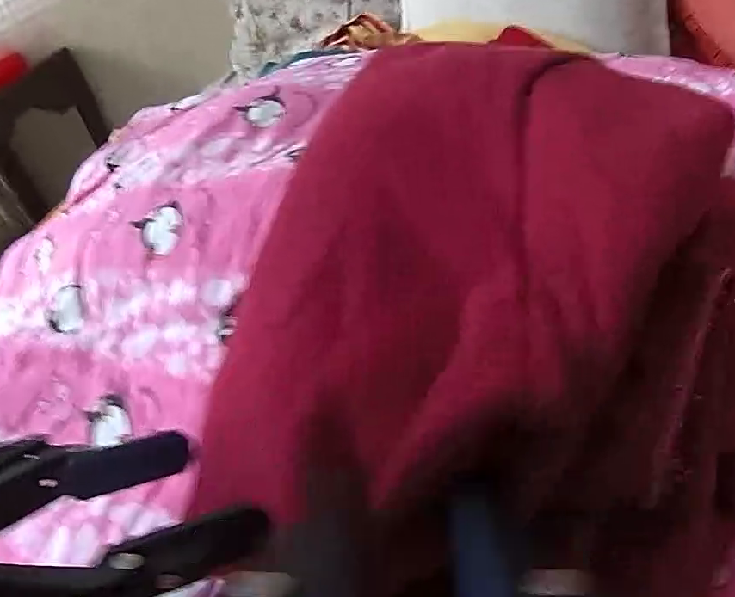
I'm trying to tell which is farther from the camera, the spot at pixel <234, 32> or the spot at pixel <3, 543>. The spot at pixel <234, 32>.
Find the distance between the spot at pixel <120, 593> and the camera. About 0.110 m.
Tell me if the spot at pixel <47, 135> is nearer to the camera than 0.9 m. No.
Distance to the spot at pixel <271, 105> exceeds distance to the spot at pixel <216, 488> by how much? About 0.240 m.
